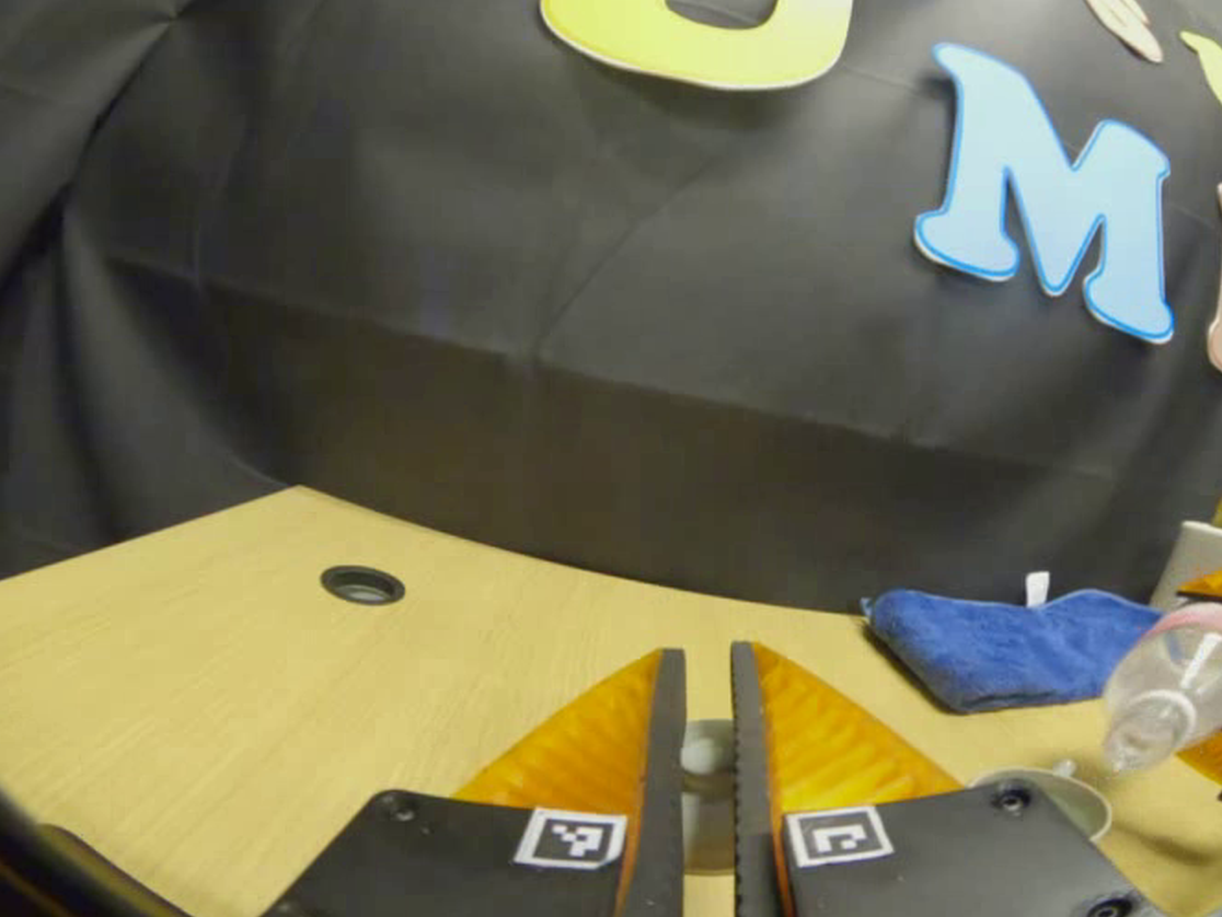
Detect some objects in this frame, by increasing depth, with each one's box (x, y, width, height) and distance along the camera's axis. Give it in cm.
- blue towel: [863, 589, 296, 124], 36.8 cm
- blue letter M: [915, 42, 259, 300], 53.8 cm

